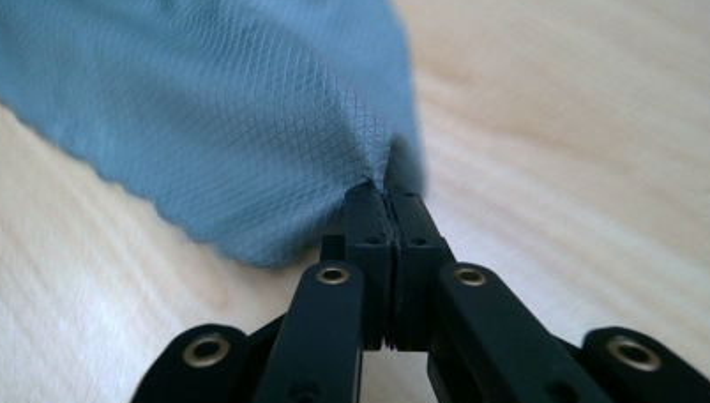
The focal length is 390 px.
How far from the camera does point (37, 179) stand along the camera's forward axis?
0.411 ft

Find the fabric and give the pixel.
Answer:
(219, 105)

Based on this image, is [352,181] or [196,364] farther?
[352,181]

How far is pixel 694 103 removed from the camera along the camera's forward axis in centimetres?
16.6

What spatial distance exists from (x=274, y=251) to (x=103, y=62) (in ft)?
0.31

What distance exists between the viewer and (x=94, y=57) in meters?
0.13

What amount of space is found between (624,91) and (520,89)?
0.155ft

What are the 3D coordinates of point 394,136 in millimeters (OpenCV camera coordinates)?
(12, -20, 121)

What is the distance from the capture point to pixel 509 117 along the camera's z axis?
154mm

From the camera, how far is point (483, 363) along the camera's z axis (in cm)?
5.4

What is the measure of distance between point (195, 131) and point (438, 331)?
9.2 centimetres

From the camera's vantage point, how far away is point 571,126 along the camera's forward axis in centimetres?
15.5

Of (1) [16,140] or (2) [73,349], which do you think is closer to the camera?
(2) [73,349]

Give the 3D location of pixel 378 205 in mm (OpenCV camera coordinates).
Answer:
(6, 1, 97)

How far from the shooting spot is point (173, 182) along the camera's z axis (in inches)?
4.45

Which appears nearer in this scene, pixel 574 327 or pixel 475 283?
pixel 475 283

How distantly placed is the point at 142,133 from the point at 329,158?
0.06 metres

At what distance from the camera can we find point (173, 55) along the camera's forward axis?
0.428 feet
